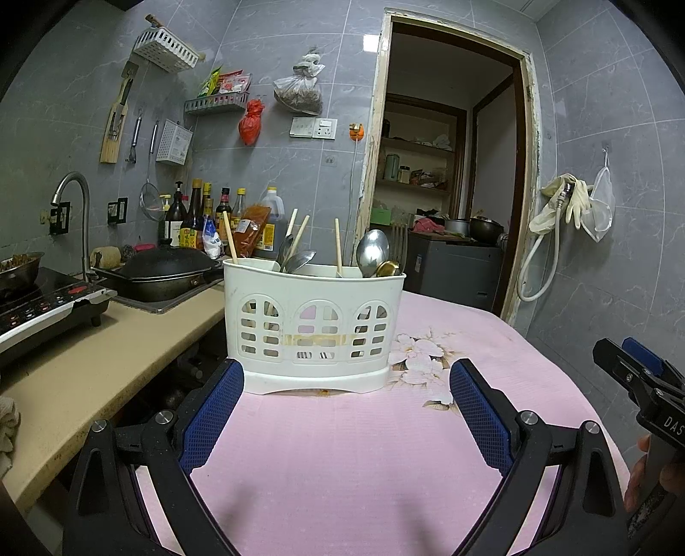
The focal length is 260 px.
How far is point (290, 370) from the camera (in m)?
0.247
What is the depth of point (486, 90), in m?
1.380
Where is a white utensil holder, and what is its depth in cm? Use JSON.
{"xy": [308, 329], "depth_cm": 23.9}
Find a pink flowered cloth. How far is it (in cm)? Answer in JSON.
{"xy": [384, 471], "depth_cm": 16.6}
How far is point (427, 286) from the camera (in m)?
1.359
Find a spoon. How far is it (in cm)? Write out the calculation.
Pixel: (372, 249)
Endpoints: (358, 266), (386, 236)
Apparent span = √((386 - 358)² + (266 - 236)²) = 41 px
Real span ≈ 5.0 cm
Distance from the camera = focal length · real span / apparent span = 260 · 5.0 / 41 = 31.7 cm
